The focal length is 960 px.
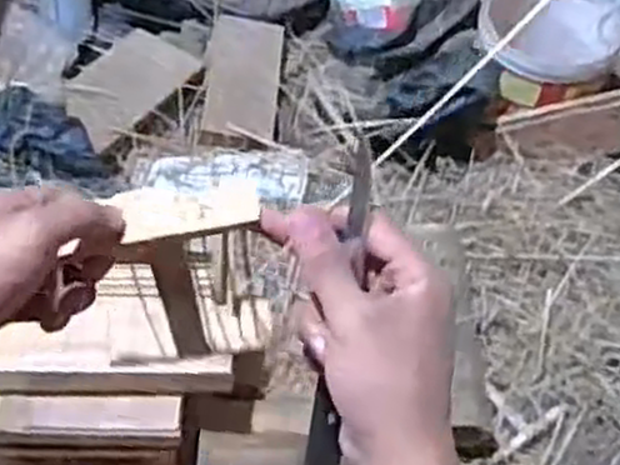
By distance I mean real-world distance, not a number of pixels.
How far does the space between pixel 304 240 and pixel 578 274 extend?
27.91 inches

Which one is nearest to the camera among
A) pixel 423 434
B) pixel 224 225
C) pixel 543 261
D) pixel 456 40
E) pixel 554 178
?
pixel 423 434

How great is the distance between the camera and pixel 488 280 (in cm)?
109.3

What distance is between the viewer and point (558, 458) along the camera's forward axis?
3.278ft

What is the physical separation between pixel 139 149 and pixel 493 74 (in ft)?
1.48

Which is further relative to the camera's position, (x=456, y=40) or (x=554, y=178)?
(x=456, y=40)

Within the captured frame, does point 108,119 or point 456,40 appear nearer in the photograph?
point 108,119

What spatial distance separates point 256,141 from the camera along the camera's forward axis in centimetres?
125.6

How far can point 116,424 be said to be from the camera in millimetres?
869

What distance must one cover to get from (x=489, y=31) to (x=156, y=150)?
17.72 inches

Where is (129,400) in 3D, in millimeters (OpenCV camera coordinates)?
(-165, 154, 868)

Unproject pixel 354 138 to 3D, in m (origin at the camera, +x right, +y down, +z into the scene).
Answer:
(0.055, -0.119, 1.221)

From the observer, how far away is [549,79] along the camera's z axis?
47.29 inches

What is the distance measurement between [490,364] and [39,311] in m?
0.69

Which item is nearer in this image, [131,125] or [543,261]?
[543,261]

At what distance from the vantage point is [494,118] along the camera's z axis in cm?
120.8

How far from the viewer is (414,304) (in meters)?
0.41

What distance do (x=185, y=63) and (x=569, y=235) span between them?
0.55 meters

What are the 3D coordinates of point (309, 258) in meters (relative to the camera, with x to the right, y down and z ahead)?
(0.000, 0.012, 0.433)

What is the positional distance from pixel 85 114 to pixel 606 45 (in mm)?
664

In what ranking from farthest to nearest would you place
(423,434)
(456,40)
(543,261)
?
(456,40)
(543,261)
(423,434)

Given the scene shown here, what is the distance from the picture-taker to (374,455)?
0.40m

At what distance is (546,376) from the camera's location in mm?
1036
